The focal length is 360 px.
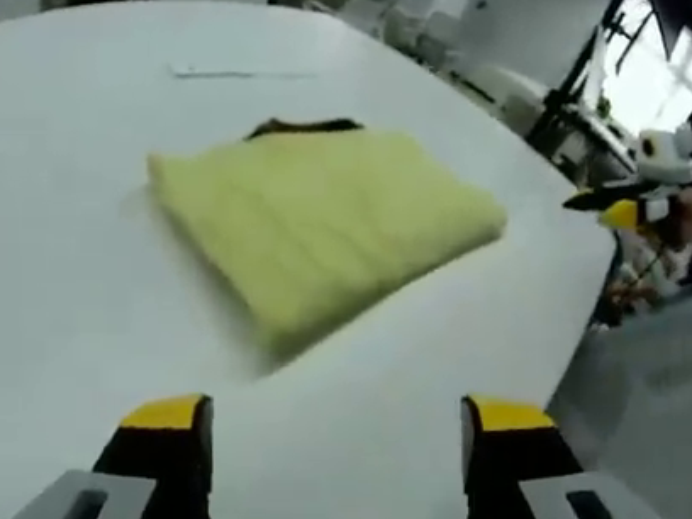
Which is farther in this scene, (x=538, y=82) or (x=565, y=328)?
(x=538, y=82)

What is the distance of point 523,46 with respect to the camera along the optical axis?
11.994 feet

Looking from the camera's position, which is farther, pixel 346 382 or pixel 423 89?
pixel 423 89

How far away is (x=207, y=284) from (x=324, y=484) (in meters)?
0.147

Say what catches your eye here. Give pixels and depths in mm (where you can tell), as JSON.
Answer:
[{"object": "grey chair", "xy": [645, 394]}, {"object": "yellow garment", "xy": [324, 228], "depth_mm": 270}, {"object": "dark strip", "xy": [302, 126], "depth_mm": 393}]

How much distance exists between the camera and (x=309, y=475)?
0.170 meters

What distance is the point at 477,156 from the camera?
570 millimetres

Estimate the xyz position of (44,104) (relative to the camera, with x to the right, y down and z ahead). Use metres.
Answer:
(-0.358, -0.183, 0.286)

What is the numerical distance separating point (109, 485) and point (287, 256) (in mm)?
187

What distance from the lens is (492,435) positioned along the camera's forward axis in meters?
0.084

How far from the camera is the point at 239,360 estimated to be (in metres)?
0.203

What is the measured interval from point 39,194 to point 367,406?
11.95 inches

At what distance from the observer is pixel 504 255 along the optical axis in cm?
38.8

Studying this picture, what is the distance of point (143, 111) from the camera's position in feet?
1.106

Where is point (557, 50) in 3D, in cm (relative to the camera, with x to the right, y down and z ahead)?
(267.4, -258.3, 337.1)

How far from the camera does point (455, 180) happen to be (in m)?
0.430

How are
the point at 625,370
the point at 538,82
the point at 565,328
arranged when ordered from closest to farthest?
1. the point at 625,370
2. the point at 565,328
3. the point at 538,82

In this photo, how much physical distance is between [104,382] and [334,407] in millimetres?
136
